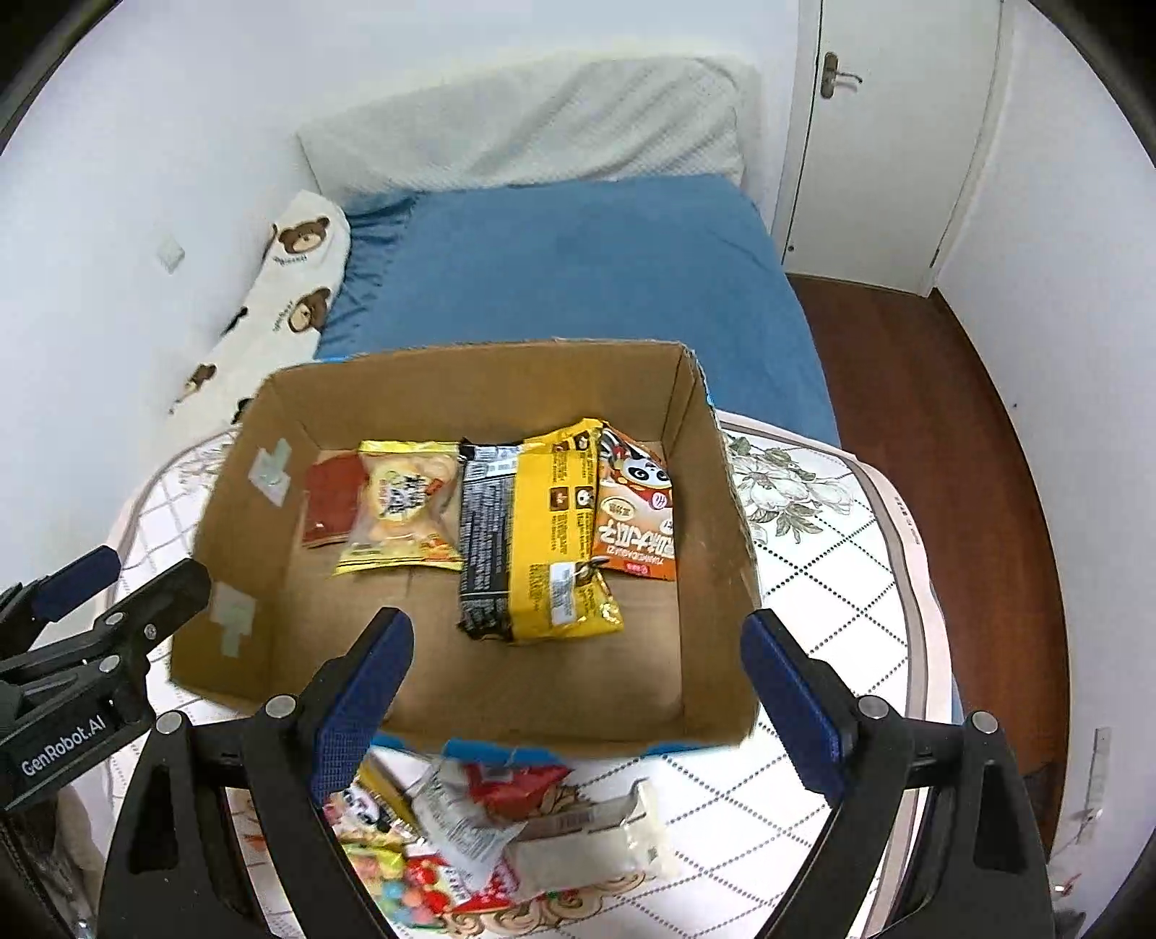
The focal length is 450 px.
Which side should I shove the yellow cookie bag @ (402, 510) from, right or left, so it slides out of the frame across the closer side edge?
right

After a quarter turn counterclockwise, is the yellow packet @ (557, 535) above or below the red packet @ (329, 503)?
above

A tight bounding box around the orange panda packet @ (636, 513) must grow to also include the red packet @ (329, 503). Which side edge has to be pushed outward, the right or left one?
left

